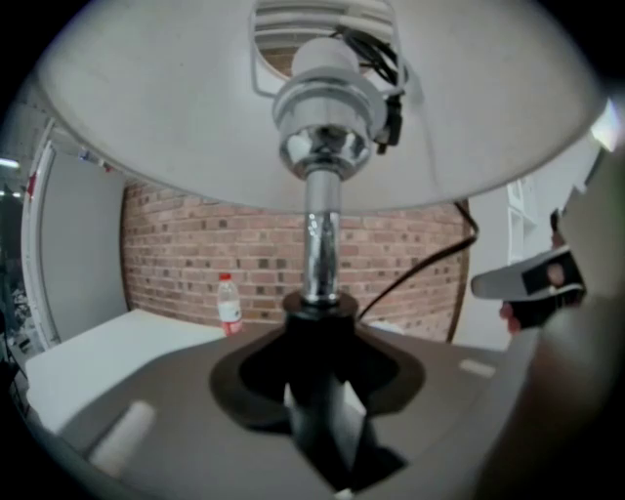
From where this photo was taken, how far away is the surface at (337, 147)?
0.060 m
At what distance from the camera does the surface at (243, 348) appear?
0.054 m
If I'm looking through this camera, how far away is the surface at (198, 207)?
0.551 m
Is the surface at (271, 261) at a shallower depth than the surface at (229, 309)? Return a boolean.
false
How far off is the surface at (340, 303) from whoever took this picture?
0.076 m
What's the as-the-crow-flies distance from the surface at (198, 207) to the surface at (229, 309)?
0.488 m
